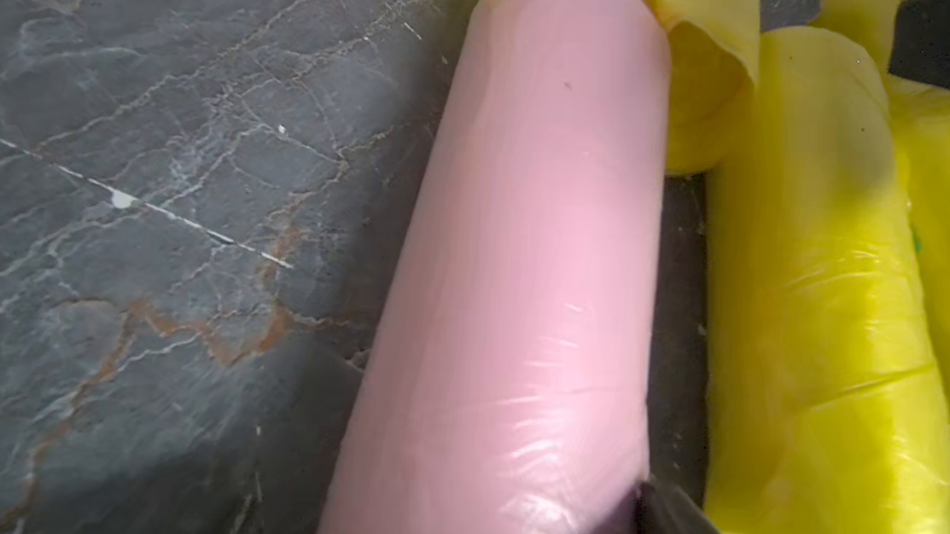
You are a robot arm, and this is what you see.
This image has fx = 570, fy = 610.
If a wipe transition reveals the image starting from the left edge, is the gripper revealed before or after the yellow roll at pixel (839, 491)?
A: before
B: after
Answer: A
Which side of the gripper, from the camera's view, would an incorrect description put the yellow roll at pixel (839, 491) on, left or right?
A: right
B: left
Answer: B
